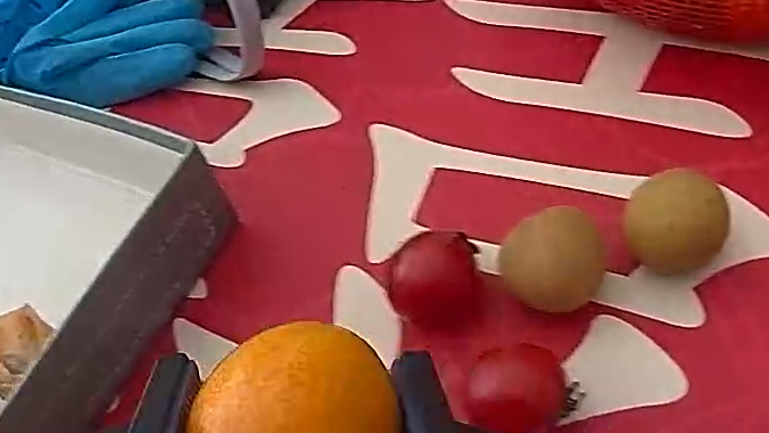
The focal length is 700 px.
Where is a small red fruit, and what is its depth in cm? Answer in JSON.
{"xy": [435, 284], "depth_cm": 16.5}
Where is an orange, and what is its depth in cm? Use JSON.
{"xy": [296, 422], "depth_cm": 9.3}
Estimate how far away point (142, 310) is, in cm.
19.4
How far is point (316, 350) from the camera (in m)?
0.101
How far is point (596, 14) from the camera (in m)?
0.230
